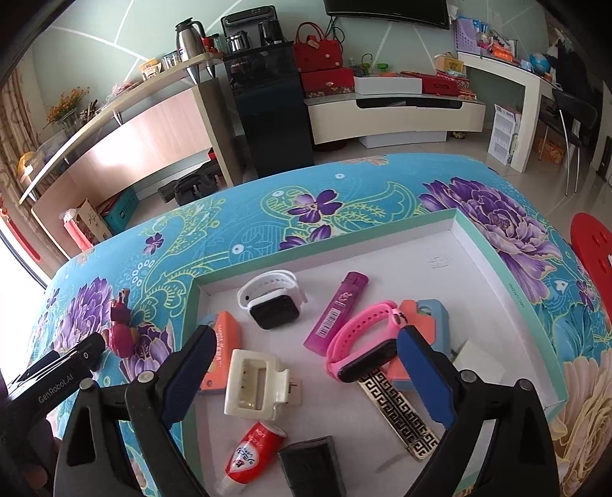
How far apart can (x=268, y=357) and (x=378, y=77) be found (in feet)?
4.56

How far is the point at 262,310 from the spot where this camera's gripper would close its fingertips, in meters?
0.06

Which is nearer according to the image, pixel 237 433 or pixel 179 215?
pixel 237 433

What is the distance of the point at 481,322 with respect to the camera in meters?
0.16

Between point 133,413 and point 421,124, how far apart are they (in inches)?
62.44

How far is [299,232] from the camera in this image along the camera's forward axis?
26.8 cm

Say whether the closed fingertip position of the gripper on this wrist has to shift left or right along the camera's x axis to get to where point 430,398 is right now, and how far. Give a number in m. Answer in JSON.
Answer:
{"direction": "right", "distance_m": 0.046}

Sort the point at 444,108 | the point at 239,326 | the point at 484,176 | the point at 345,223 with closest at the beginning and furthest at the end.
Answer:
1. the point at 239,326
2. the point at 345,223
3. the point at 484,176
4. the point at 444,108

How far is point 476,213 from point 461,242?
0.07 metres

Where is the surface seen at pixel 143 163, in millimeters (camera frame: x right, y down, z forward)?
(-1001, -617, 1107)

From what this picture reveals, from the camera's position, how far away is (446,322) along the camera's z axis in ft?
0.47

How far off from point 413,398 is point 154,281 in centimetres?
31.1

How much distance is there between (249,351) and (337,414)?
7.9 cm

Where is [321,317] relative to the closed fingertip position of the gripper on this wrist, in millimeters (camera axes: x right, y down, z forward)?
(12, 8, 60)

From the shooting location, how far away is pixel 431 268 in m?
0.21

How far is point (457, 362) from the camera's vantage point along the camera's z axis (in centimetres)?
12.4

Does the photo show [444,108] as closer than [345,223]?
No

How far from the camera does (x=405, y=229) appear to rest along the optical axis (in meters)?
0.22

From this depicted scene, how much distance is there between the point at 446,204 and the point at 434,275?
0.12m

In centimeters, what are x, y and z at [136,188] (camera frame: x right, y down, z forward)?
(-126.2, -56.2, 136.4)

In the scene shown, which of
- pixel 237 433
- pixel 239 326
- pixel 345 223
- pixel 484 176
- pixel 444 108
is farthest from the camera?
pixel 444 108

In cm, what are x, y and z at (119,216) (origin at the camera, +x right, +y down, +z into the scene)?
(-125.1, -31.4, 119.6)

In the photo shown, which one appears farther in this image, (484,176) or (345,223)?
(484,176)

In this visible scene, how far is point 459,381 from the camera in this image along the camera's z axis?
0.203 ft

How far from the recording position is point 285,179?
338 millimetres

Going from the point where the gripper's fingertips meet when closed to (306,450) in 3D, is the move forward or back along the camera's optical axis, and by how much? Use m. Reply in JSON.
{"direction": "back", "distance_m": 0.030}

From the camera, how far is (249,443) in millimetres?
122
